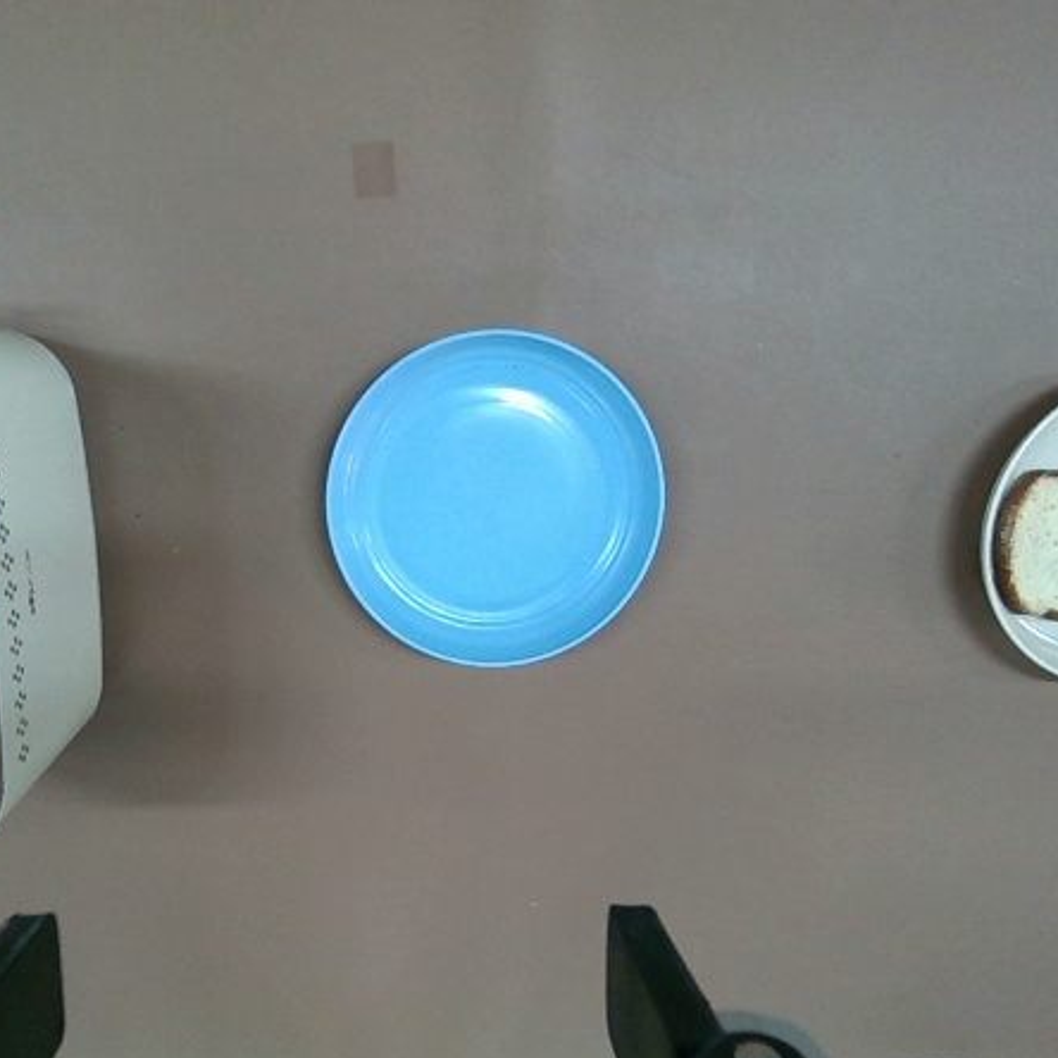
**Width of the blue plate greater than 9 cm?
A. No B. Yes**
B.

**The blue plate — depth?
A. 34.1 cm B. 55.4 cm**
B.

